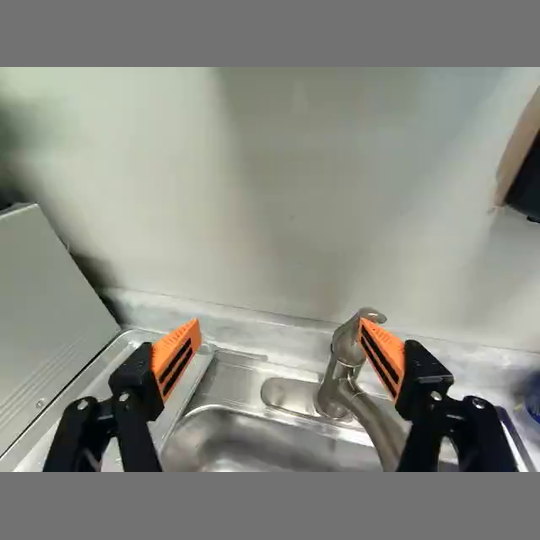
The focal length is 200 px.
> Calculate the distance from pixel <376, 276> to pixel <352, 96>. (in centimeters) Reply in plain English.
The distance of pixel <376, 276> from pixel <352, 96> is about 23.2 cm.
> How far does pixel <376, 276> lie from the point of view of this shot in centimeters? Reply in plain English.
The camera sees pixel <376, 276> at a depth of 31.7 cm.
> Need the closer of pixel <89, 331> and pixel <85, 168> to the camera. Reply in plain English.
Weighing pixel <89, 331> against pixel <85, 168> for camera distance, the nearer is pixel <85, 168>.
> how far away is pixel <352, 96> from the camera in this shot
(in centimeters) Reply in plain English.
Seen from the camera, pixel <352, 96> lies at a depth of 20.1 cm.
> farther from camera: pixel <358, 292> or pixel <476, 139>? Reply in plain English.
Of pixel <358, 292> and pixel <476, 139>, the camera is farther from pixel <358, 292>.
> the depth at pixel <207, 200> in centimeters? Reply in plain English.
Looking through the camera, pixel <207, 200> is about 30.1 cm away.
